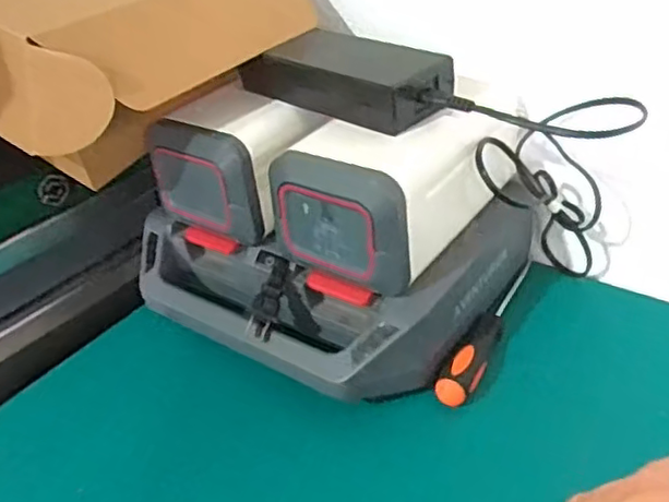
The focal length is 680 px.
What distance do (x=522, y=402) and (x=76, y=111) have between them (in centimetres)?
43.6

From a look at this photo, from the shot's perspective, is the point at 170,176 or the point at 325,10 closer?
the point at 170,176

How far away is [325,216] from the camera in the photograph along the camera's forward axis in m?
0.474

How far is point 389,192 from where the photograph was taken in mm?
439

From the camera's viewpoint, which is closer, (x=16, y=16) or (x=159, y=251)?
(x=159, y=251)

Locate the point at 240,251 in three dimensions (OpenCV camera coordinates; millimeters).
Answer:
(-78, 0, 567)

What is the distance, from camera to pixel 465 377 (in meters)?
0.487

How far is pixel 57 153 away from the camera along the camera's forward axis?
52.3cm

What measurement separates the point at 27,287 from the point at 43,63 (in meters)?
0.231

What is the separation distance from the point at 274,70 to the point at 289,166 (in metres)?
0.136

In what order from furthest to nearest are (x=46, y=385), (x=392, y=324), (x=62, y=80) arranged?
(x=46, y=385) > (x=62, y=80) > (x=392, y=324)

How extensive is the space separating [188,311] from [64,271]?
15.2cm

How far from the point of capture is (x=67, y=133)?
0.530 meters

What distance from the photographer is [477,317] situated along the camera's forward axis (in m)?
0.532

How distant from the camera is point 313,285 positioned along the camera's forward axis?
0.526 m

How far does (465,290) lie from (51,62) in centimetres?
34.9

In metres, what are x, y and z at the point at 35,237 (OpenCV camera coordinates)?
(-0.272, -0.012, 0.621)

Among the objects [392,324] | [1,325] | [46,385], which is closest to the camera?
[392,324]

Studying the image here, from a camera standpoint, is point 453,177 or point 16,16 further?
point 16,16

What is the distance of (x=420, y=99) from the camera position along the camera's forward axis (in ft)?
1.603

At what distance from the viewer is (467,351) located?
1.634ft

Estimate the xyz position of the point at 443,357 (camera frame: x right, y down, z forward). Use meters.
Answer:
(0.080, 0.078, 0.501)

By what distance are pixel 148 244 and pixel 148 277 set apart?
0.031m
